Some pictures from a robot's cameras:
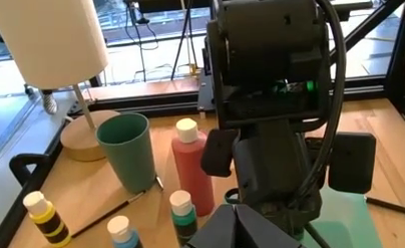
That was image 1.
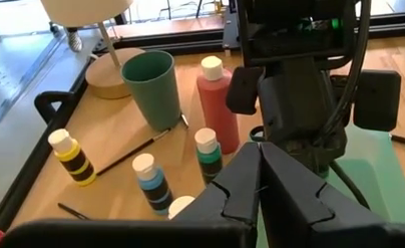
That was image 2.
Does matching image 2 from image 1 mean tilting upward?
No.
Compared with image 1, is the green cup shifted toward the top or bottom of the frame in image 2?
Top.
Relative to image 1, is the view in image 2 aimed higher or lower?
Lower.
